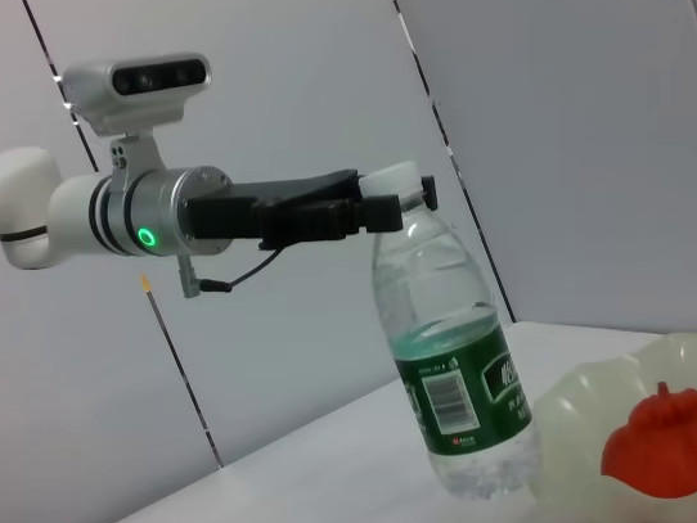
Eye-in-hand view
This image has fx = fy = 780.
**need distance pixel <651, 180> to pixel <368, 497>
A: 80.1 cm
B: 17.9 cm
C: 169.6 cm
D: 37.8 cm**
D

**need distance pixel <643, 418> to the bottle at <450, 365>
A: 26.8 cm
B: 12.2 cm
C: 58.7 cm**
B

**need distance pixel <652, 434> to pixel <673, 377>
A: 135.4 cm
B: 29.5 cm
C: 13.8 cm
D: 63.3 cm**
C

**need distance pixel <434, 238> to pixel <22, 360>
A: 112.6 cm
B: 59.6 cm
C: 31.6 cm**
B

**From the camera, how far is the bottle at <450, 365>?
A: 178.5 cm
B: 110.4 cm
C: 68.3 cm
D: 42.2 cm**
D

**What's the z-distance of pixel <22, 360> from the camera?
A: 45.7 cm
B: 24.6 cm
C: 85.2 cm**
C

**How far away does pixel <434, 238> sit from the point where this was shot?
A: 21.7 cm
B: 42.9 cm**
B

**From where this photo was taken, how far away is pixel <651, 180>?
A: 156.5 cm
B: 71.2 cm**
B

